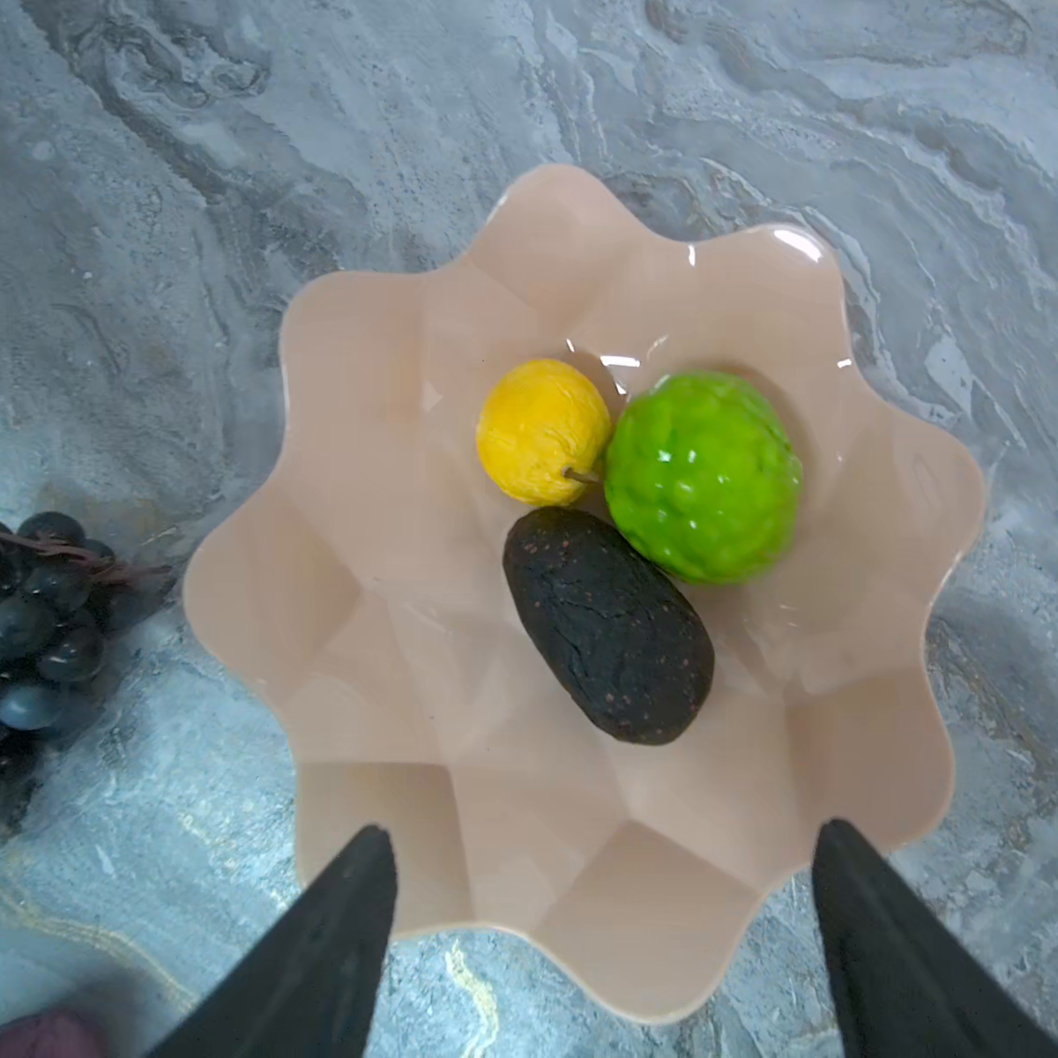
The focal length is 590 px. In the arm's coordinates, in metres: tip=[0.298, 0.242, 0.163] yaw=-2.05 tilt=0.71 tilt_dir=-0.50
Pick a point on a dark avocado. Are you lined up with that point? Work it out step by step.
Dark avocado: pixel (614, 629)
Going straight down, the gripper lands at: (587, 755)
Gap right in the picture ≈ 0.008 m
Gap up in the picture ≈ 0.040 m
Picture right, in the arm's axes = (cos(yaw), sin(yaw)) = (cos(-2.05), sin(-2.05)) = (-0.461, -0.887)
Picture up, in the arm's axes = (-sin(yaw), cos(yaw)) = (0.887, -0.461)
Move = gap right · picture right + gap up · picture up = 0.008 · (-0.461, -0.887) + 0.040 · (0.887, -0.461) = (0.032, -0.026) m
Target = tip + move = (0.298, 0.242) + (0.032, -0.026) = (0.330, 0.216) m
Length of the move = √(0.032² + (-0.026)²) = 0.041 m
Lined up (within 0.02 m)? 0.041 ≥ 0.02, so no
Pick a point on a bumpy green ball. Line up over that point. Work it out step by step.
Bumpy green ball: pixel (703, 465)
Going straight down, the gripper lands at: (587, 755)
Gap right in the picture ≈ 0.034 m
Gap up in the picture ≈ 0.086 m
Picture right, in the arm's axes = (cos(yaw), sin(yaw)) = (cos(-2.05), sin(-2.05)) = (-0.461, -0.887)
Picture up, in the arm's axes = (-sin(yaw), cos(yaw)) = (0.887, -0.461)
Move = gap right · picture right + gap up · picture up = 0.034 · (-0.461, -0.887) + 0.086 · (0.887, -0.461) = (0.061, -0.070) m
Target = tip + move = (0.298, 0.242) + (0.061, -0.070) = (0.359, 0.172) m
Length of the move = √(0.061² + (-0.070)²) = 0.093 m
Lined up to begin with (within 0.02 m)? 0.093 ≥ 0.02, so no
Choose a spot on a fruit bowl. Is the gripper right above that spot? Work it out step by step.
Fruit bowl: pixel (614, 850)
Going straight down, the gripper lands at: (587, 755)
Gap right in the picture ≈ 0.009 m
Gap up in the picture ≈ -0.027 m
Picture right, in the arm's axes = (cos(yaw), sin(yaw)) = (cos(-2.05), sin(-2.05)) = (-0.461, -0.887)
Picture up, in the arm's axes = (-sin(yaw), cos(yaw)) = (0.887, -0.461)
Move = gap right · picture right + gap up · picture up = 0.009 · (-0.461, -0.887) + (-0.027) · (0.887, -0.461) = (-0.028, 0.004) m
Target = tip + move = (0.298, 0.242) + (-0.028, 0.004) = (0.270, 0.246) m
Length of the move = √((-0.028)² + 0.004²) = 0.028 m
Lined up (within 0.02 m)? 0.028 ≥ 0.02, so no
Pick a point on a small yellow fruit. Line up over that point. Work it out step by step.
Small yellow fruit: pixel (544, 428)
Going straight down, the gripper lands at: (587, 755)
Gap right in the picture ≈ -0.015 m
Gap up in the picture ≈ 0.104 m
Picture right, in the arm's axes = (cos(yaw), sin(yaw)) = (cos(-2.05), sin(-2.05)) = (-0.461, -0.887)
Picture up, in the arm's axes = (-sin(yaw), cos(yaw)) = (0.887, -0.461)
Move = gap right · picture right + gap up · picture up = -0.015 · (-0.461, -0.887) + 0.104 · (0.887, -0.461) = (0.099, -0.035) m
Target = tip + move = (0.298, 0.242) + (0.099, -0.035) = (0.397, 0.207) m
Length of the move = √(0.099² + (-0.035)²) = 0.105 m
Lined up to begin with (within 0.02 m)? 0.105 ≥ 0.02, so no
